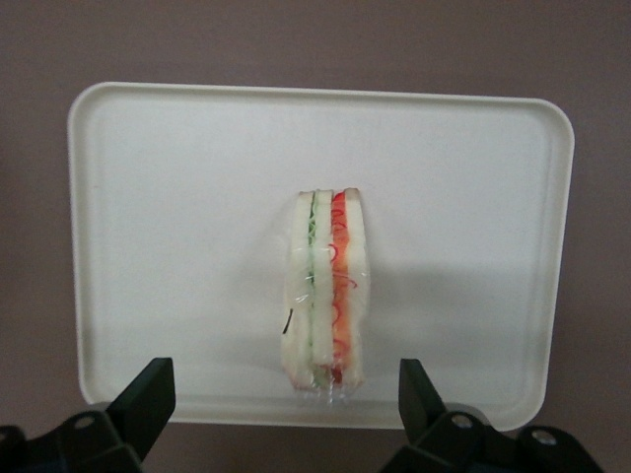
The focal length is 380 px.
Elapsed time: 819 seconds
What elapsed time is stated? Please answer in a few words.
819 seconds

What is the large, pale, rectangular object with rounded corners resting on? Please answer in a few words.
On a brown surface.

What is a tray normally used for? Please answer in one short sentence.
A tray is normally used for carrying or serving items such as food.

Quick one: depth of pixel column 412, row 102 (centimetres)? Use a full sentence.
Relative to the camera, pixel column 412, row 102 sits at a depth of 28.6 cm.

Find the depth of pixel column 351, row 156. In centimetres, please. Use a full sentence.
The distance from the camera to pixel column 351, row 156 is 29.1 cm.

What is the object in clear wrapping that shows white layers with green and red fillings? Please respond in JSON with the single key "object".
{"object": "sandwich"}

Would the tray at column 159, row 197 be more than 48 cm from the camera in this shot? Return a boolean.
False

